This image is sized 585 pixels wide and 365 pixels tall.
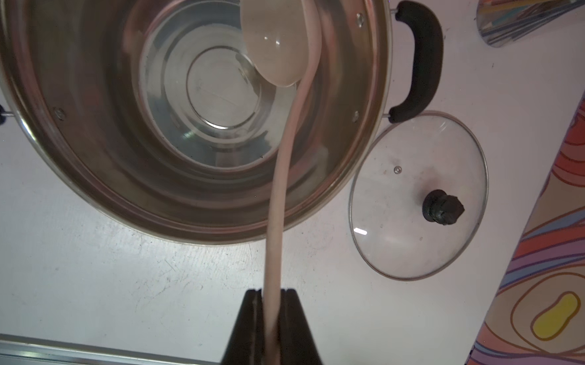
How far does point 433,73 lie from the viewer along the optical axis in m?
0.183

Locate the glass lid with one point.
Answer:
(398, 218)

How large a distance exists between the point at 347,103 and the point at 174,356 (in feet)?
1.219

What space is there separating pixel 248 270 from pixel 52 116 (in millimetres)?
252

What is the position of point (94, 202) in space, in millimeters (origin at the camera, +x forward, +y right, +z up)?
(136, -129, -12)

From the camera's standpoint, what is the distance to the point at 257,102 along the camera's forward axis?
269 millimetres

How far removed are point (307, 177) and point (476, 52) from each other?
355mm

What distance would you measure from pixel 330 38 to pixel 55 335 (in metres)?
0.442

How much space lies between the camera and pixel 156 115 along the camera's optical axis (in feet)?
0.802

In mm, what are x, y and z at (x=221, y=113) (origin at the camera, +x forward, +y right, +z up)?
(261, -87, 79)

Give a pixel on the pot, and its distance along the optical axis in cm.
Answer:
(106, 171), 15.9 cm

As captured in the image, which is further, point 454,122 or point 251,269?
point 454,122

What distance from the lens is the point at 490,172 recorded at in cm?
40.1

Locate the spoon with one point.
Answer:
(279,190)

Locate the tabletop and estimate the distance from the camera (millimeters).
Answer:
(140,286), 272 millimeters

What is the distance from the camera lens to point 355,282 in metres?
0.360

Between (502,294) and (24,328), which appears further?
(502,294)

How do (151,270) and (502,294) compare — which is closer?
(151,270)

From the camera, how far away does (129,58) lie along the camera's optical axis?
0.216 metres

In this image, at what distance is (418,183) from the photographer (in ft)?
1.171

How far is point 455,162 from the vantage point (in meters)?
0.370
